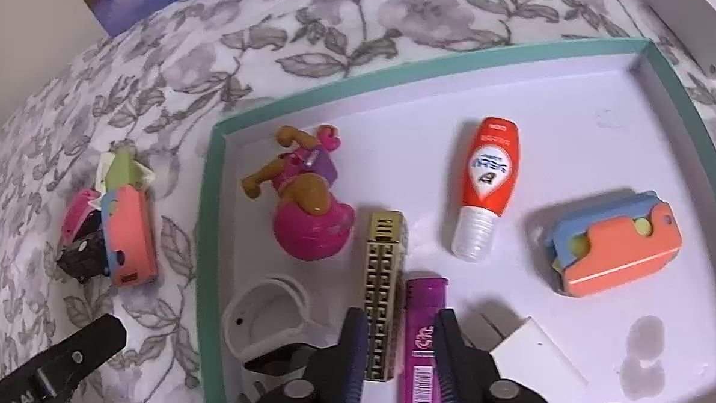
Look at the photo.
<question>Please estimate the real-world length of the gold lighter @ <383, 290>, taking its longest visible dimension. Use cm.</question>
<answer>8.0cm.</answer>
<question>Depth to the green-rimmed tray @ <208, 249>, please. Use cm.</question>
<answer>19.2cm.</answer>
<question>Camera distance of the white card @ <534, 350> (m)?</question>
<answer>0.139m.</answer>
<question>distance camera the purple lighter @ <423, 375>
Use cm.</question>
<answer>15.9cm.</answer>
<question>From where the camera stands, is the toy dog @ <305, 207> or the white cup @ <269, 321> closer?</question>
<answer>The toy dog.</answer>
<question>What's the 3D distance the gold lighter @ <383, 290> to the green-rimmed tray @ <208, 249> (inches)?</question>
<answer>4.1in.</answer>
